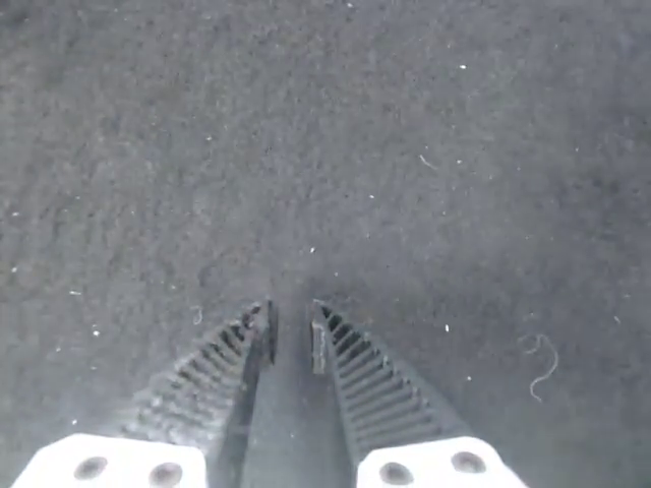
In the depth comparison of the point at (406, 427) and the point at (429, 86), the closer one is the point at (406, 427).
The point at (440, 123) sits 14.9 cm from the camera.
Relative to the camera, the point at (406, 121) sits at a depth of 14.9 cm.
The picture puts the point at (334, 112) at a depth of 14.8 cm.
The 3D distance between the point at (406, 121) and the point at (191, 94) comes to 6.9 cm.
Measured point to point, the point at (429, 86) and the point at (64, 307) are 13.2 cm apart.
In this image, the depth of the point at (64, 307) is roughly 13.8 cm.
